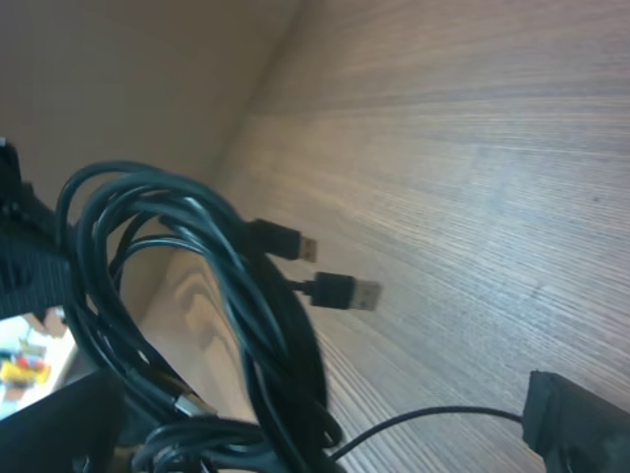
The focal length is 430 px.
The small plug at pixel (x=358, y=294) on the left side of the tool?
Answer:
no
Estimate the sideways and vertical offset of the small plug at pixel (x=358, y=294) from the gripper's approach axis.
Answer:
right: 26 millimetres and down: 152 millimetres
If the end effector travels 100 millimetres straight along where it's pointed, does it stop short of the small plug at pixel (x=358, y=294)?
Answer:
yes
